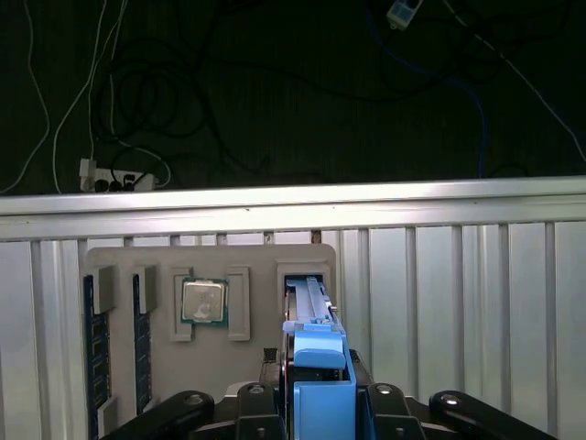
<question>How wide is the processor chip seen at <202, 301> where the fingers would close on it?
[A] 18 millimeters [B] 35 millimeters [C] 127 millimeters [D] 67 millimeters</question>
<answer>B</answer>
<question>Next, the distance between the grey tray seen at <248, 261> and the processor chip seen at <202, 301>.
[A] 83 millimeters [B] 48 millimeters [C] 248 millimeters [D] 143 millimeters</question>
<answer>B</answer>
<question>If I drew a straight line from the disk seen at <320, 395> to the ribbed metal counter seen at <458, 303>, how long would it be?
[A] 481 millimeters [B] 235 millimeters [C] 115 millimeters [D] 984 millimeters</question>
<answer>B</answer>
